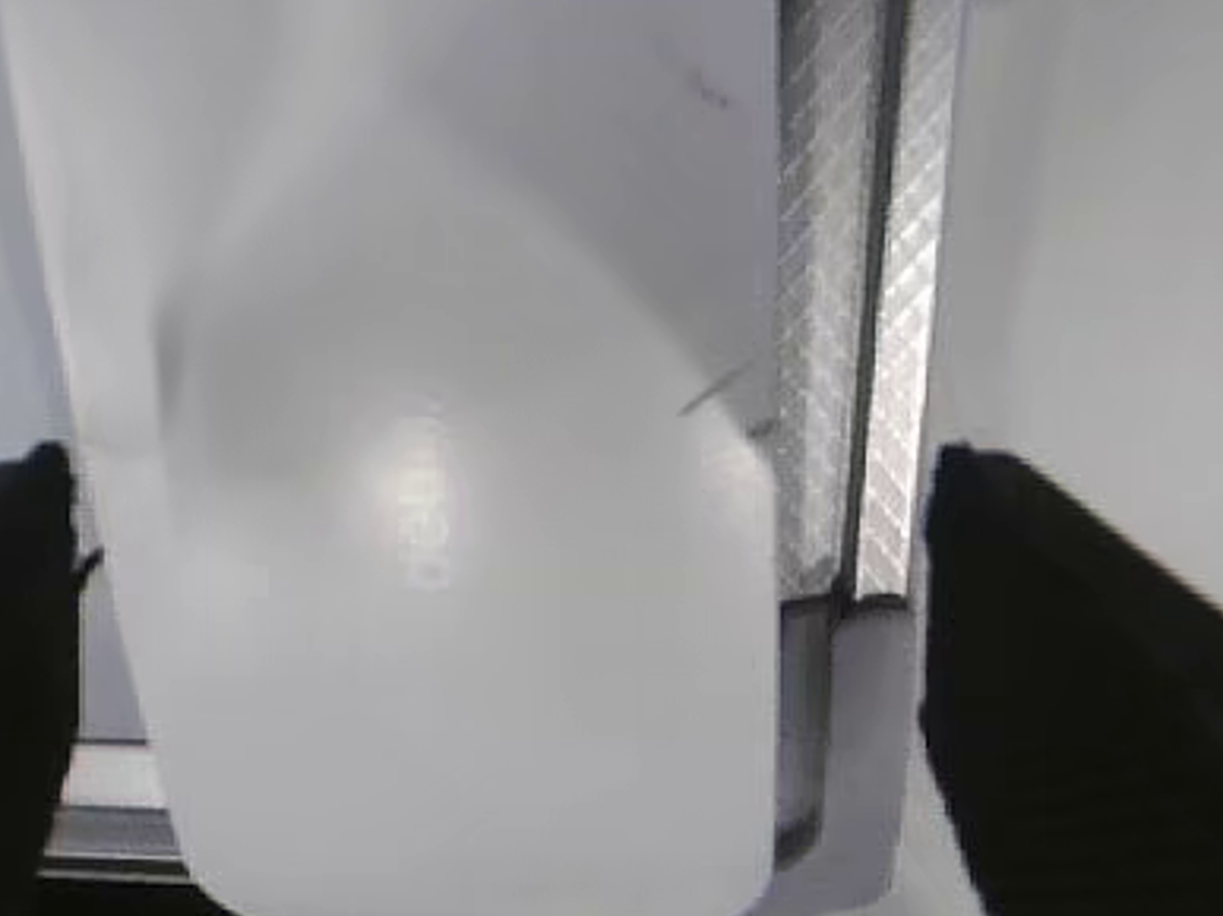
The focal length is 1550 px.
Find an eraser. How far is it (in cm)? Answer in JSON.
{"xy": [425, 295], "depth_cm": 12.7}
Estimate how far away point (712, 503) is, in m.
0.133
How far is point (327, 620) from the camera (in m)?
0.141
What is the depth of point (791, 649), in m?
0.172
